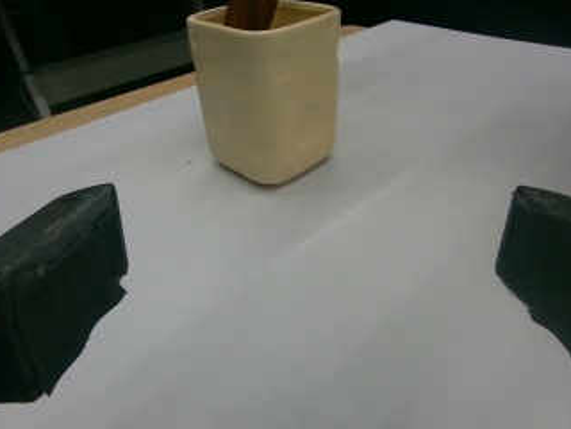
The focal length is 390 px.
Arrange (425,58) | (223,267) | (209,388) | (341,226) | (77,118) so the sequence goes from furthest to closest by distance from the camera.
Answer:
(425,58)
(77,118)
(341,226)
(223,267)
(209,388)

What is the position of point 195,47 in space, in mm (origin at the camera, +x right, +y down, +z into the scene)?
(-60, -111, 256)

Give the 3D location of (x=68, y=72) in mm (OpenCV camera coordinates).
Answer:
(-826, -541, 1464)

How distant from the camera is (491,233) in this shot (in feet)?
0.80

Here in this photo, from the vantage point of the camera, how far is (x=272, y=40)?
0.22 metres

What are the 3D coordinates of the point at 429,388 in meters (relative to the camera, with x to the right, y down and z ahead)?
(0.062, 0.076, 0.168)

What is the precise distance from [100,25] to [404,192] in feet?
5.45

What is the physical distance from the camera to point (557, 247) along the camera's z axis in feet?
0.24

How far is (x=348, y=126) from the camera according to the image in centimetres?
36.5

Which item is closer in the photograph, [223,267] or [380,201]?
[223,267]

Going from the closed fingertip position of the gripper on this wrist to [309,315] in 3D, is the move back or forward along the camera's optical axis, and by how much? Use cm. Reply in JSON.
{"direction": "forward", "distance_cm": 8.8}

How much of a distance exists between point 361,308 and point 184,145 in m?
0.22

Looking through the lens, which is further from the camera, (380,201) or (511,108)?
(511,108)

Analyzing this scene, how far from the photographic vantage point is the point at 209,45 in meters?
0.24

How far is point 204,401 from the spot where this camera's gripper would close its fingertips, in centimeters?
10.5

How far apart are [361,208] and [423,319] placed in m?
0.09

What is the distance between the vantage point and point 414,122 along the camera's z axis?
1.201 feet

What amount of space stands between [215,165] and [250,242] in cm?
10.1

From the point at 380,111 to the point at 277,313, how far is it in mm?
259

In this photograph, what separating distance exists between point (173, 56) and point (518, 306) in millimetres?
1797

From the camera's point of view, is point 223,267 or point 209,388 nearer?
point 209,388

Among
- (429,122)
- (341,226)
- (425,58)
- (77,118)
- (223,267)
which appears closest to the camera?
(223,267)

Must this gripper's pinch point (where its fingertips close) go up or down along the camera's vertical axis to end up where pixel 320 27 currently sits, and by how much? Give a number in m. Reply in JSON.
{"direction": "up", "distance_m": 0.116}

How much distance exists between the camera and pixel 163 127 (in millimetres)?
378

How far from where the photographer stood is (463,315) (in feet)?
0.65

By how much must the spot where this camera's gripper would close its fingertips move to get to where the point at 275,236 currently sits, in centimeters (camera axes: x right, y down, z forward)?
(-1.6, 1.2, 13.5)

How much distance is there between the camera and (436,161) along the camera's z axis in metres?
0.31
